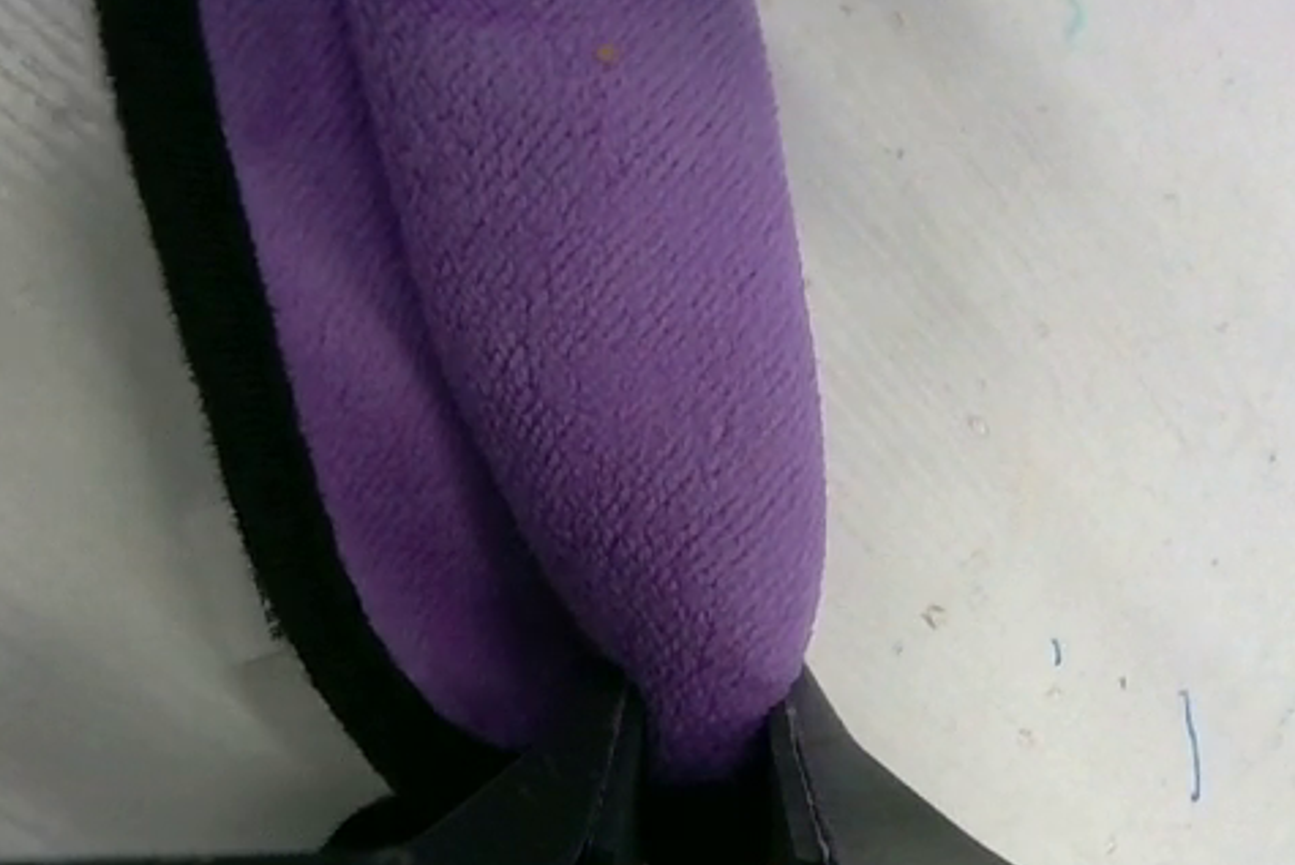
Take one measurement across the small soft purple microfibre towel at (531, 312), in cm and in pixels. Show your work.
Real size ≈ 6.5 cm
Edge pixels: (288, 363), (798, 258)
Size in the image = √((798 - 288)² + (363 - 258)²) = 521 px
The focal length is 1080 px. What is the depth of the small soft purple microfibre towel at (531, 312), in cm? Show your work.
Distance = focal length × real size / size in the image = 1080 × 6.5 / 521 = 13.5 cm
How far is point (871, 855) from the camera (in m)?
0.082
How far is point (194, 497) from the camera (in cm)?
13.5
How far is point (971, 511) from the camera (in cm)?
19.4
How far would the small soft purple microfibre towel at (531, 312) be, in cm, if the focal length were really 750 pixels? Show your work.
Distance = focal length × real size / size in the image = 750 × 6.5 / 521 = 9.4 cm
